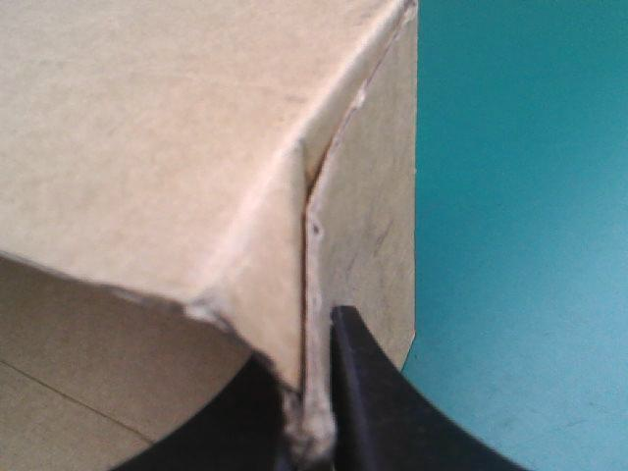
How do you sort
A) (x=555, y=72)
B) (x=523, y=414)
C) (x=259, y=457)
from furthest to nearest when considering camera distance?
1. (x=555, y=72)
2. (x=523, y=414)
3. (x=259, y=457)

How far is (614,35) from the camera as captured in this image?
331 mm

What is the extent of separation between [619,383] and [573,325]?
0.03 metres

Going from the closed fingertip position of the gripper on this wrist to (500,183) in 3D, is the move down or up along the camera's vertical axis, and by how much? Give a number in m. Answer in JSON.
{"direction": "up", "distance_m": 0.049}

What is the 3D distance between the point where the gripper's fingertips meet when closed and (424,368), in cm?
13.6

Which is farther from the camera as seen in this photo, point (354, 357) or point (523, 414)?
point (523, 414)

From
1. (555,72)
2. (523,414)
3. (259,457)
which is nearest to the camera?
(259,457)

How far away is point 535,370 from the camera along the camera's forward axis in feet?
0.74

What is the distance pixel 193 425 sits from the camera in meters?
0.07

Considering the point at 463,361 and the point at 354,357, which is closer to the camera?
the point at 354,357

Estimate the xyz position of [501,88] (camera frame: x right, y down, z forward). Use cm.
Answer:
(12.7, -8.4, 32.9)

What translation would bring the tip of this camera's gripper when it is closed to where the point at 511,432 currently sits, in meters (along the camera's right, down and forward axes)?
(0.086, 0.064, 0.092)

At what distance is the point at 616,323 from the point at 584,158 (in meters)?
0.10

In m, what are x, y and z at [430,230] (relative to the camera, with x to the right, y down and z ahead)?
(0.068, 0.010, 0.281)

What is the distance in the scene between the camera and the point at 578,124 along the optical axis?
297 mm

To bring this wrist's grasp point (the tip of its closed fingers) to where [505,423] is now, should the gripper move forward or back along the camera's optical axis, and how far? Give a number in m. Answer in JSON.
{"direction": "forward", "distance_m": 0.095}

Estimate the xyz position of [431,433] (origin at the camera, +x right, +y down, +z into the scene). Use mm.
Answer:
(17, 31, 69)

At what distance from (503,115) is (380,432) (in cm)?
28.8

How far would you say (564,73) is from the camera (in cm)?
32.3

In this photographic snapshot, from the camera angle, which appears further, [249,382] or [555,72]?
[555,72]

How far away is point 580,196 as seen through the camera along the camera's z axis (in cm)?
26.9

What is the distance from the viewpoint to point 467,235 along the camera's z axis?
27.4 centimetres

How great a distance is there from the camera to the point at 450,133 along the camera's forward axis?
1.042 feet

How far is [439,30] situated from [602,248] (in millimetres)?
211

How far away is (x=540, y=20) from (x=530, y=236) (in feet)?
0.61

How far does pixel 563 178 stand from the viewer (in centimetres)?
27.8

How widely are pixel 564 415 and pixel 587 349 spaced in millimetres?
33
